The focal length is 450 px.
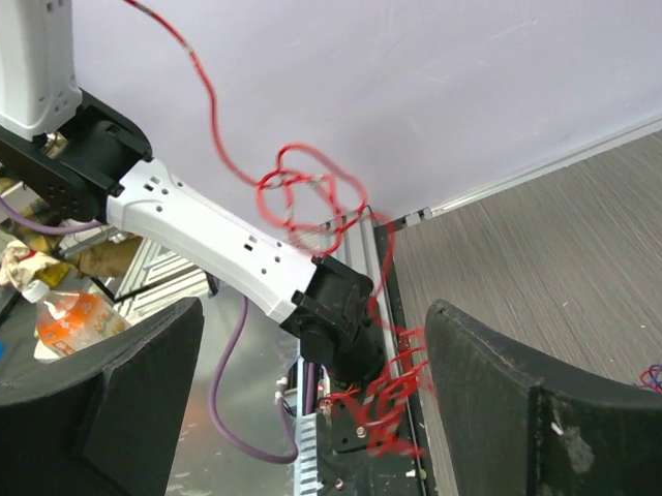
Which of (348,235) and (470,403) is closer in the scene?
(470,403)

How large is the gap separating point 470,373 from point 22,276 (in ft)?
11.93

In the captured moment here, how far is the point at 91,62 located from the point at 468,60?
1.680ft

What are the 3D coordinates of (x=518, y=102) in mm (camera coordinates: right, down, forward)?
(271, -210, 653)

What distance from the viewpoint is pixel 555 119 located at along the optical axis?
0.67m

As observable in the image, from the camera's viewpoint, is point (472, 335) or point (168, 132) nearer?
point (472, 335)

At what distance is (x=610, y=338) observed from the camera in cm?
41.8

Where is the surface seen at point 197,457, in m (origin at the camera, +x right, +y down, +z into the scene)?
(-0.162, 0.254, 0.531)

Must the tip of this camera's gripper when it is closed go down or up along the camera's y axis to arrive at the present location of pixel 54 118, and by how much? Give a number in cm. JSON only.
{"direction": "up", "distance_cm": 12.6}

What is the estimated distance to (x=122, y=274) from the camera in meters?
1.38

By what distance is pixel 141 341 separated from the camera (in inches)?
3.98

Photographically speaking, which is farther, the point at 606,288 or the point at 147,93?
the point at 147,93

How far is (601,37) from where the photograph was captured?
0.60 meters

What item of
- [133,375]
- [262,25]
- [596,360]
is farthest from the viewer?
[262,25]

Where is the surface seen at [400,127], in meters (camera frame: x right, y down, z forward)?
(0.104, -0.180, 0.673)

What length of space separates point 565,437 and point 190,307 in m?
0.11

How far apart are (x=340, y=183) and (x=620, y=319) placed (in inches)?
17.11

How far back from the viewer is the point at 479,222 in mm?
609

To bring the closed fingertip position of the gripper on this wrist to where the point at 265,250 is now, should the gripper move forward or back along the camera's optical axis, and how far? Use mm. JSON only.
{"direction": "forward", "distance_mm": 270}

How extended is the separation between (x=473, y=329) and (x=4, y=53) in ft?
1.20

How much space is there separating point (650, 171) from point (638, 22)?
0.21 meters

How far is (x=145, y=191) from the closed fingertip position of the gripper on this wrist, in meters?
0.30

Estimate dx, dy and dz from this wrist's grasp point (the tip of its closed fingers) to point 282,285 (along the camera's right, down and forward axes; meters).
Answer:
(-0.037, 0.015, 0.263)

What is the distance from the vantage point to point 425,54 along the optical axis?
23.92 inches

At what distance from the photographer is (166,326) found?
0.377ft

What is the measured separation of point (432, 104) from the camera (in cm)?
65.2

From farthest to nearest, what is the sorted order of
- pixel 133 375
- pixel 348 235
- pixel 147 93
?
pixel 348 235, pixel 147 93, pixel 133 375
